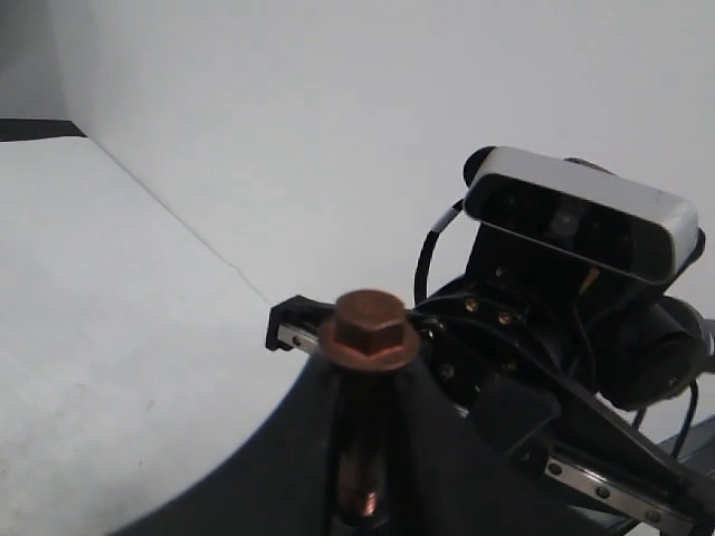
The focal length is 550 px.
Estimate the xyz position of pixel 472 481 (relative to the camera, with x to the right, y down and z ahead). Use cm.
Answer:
(1.4, 3.0, 7.0)

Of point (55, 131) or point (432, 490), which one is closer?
point (432, 490)

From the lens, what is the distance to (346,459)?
0.11 meters

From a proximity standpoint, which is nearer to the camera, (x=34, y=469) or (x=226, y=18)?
(x=34, y=469)

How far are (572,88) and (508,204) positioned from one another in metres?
0.45

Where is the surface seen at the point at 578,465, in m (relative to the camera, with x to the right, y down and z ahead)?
(0.068, 0.068, 0.172)

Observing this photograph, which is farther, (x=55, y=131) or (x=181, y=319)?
(x=55, y=131)

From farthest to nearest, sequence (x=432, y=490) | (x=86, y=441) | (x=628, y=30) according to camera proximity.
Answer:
1. (x=628, y=30)
2. (x=86, y=441)
3. (x=432, y=490)

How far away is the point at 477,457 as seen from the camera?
0.08 metres

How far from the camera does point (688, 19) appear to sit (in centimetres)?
53.9

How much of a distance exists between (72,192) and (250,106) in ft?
0.77

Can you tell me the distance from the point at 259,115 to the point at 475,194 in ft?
1.80

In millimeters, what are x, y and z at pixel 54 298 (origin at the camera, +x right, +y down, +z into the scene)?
(-274, 49, 502)

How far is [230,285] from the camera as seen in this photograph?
2.419ft

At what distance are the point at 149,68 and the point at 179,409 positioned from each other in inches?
17.88

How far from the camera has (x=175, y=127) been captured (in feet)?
2.43

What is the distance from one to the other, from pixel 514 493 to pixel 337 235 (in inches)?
26.09

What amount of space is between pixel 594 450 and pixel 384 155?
53.7 cm

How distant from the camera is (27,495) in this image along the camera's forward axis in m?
0.36

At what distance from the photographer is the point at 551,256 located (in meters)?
0.21

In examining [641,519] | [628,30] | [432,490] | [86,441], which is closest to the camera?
[432,490]

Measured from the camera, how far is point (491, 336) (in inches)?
7.23

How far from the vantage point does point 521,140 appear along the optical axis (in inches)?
24.42
